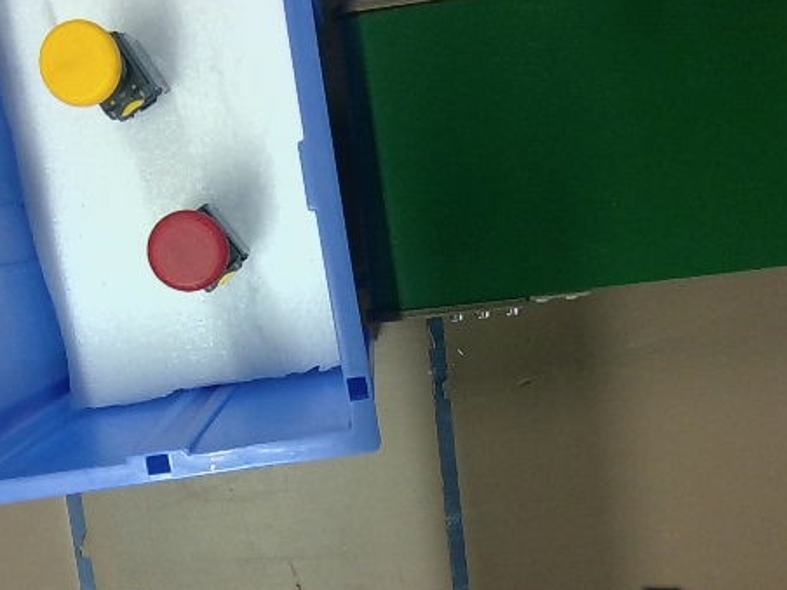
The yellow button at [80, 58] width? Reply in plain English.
For the yellow button at [80, 58], the width is 36 millimetres.
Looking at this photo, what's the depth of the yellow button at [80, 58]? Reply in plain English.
The camera depth at the yellow button at [80, 58] is 369 millimetres.
